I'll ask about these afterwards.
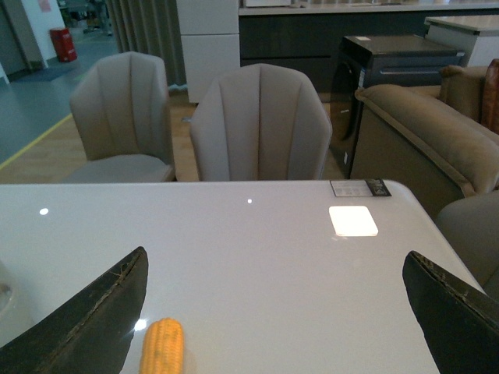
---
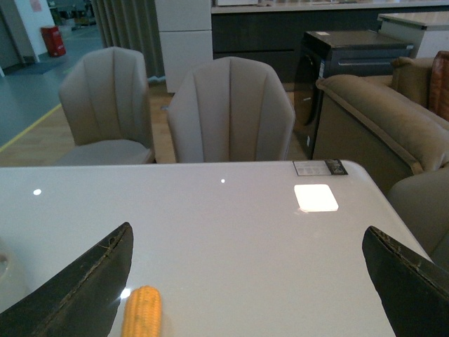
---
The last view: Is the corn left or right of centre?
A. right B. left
B
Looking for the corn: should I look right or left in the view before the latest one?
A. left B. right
A
